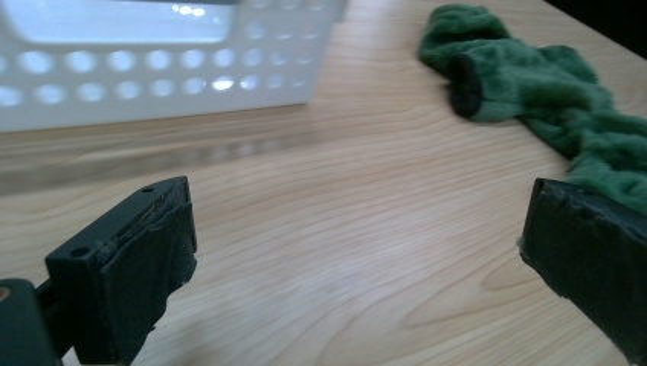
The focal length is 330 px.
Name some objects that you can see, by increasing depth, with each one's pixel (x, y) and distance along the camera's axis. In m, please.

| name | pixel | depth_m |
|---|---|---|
| white plastic basket | [63, 63] | 0.135 |
| green cloth | [493, 75] | 0.249 |

